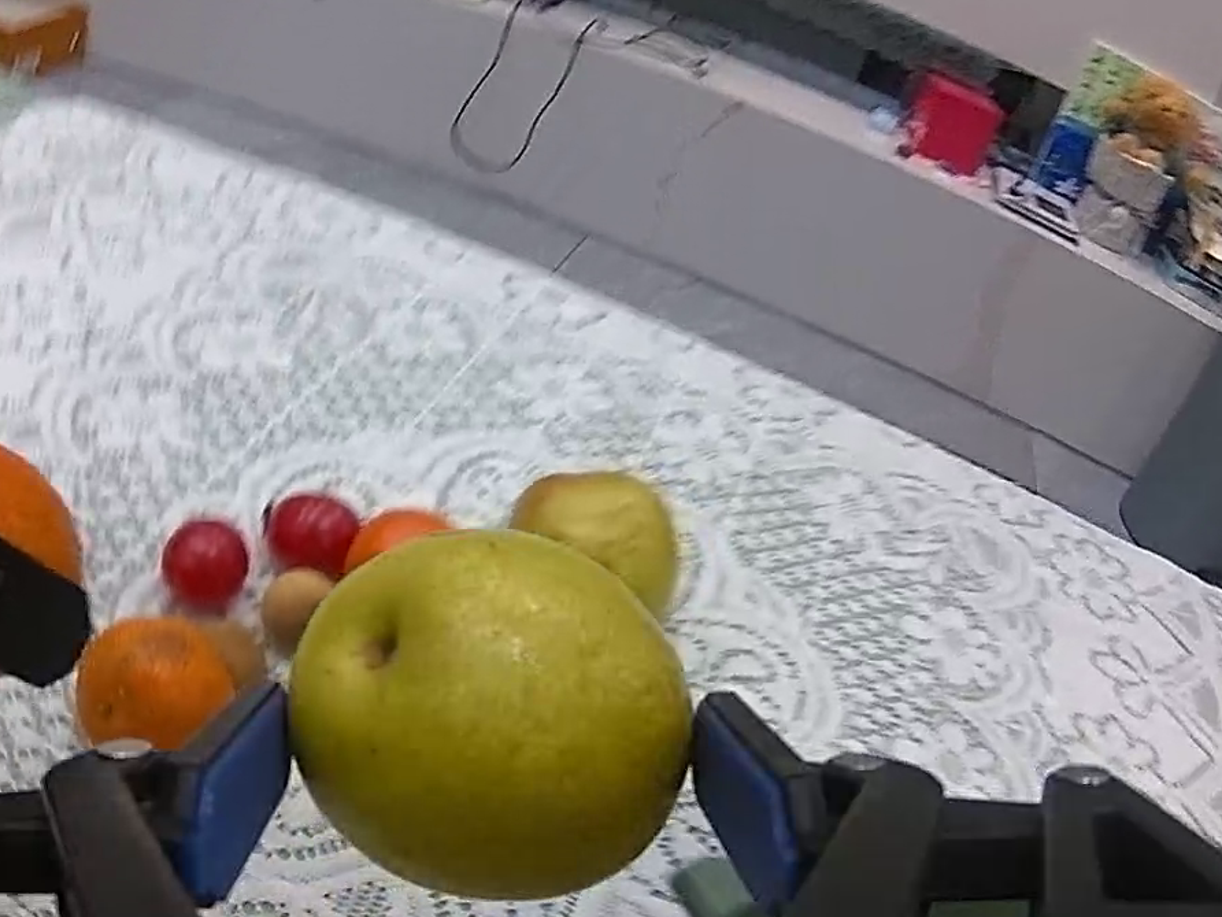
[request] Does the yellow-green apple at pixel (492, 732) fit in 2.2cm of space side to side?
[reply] No.
